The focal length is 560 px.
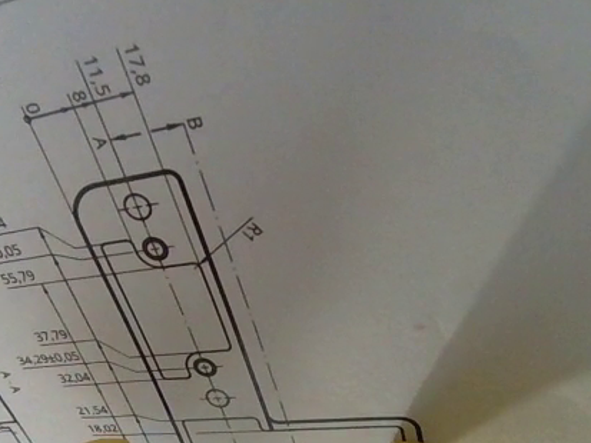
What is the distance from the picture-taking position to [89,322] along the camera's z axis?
88mm

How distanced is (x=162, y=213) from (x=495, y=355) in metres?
0.050

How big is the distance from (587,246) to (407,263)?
0.82 inches

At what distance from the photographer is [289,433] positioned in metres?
0.092

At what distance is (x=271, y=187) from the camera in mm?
72

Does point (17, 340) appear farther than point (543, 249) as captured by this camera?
Yes

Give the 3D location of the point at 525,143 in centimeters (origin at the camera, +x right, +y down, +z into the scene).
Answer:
(2.5, -0.8, 6.4)

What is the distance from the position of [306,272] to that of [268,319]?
0.010 metres

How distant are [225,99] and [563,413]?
2.51 inches

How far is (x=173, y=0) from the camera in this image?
6.3 cm

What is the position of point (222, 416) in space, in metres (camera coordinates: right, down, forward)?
(-0.012, 0.033, 0.093)

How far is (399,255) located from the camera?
7.3cm

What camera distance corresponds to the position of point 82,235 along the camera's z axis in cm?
8.0

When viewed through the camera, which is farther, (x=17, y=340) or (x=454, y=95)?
(x=17, y=340)

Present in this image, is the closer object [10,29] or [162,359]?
[10,29]

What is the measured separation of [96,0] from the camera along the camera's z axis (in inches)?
2.53

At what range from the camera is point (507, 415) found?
0.270 feet

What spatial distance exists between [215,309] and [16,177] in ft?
0.112

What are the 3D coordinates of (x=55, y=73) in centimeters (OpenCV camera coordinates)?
(-3.0, -1.8, 6.9)

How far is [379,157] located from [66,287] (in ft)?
0.171

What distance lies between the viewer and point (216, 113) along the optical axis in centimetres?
6.8
